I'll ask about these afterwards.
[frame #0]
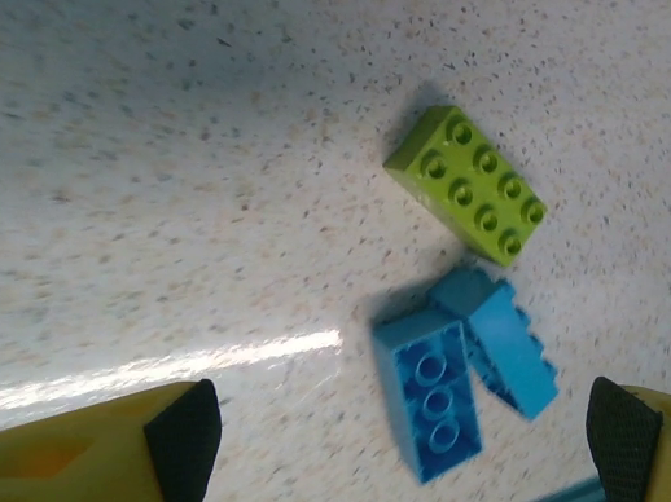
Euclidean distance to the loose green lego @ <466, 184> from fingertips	11 cm
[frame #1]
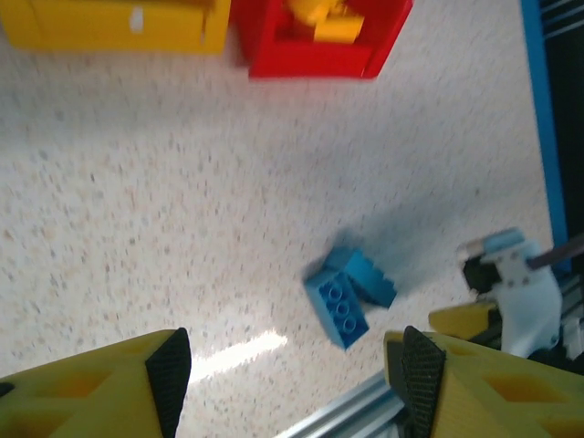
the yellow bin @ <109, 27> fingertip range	21 cm
